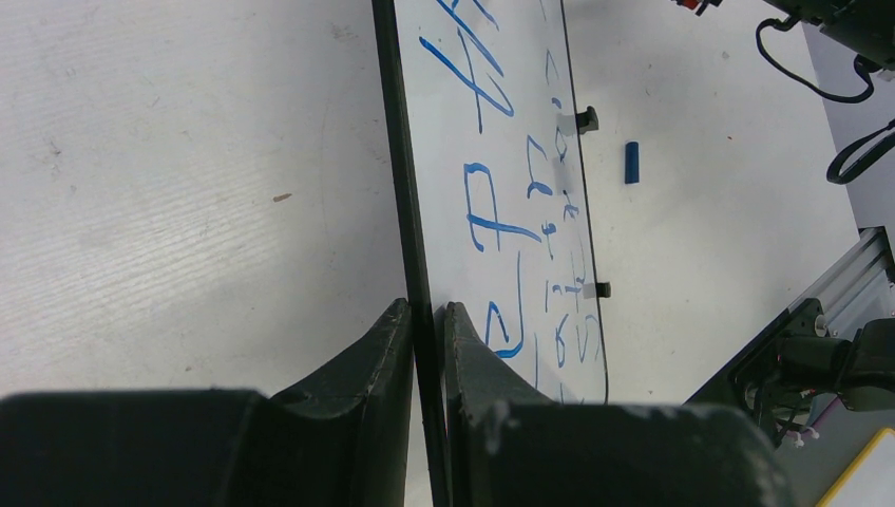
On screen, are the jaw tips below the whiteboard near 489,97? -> Yes.
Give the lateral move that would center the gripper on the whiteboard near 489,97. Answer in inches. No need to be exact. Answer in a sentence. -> For the fingers to line up with the whiteboard near 489,97, the hand should shift 1 in right.
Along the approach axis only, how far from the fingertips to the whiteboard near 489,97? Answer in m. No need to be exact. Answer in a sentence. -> Ignoring sideways offset, the whiteboard near 489,97 is ahead of the fingertips along the gripper's pointing direction by 0.10 m.
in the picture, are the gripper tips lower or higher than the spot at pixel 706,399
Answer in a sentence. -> In the picture, the gripper tips appear higher than the spot at pixel 706,399.
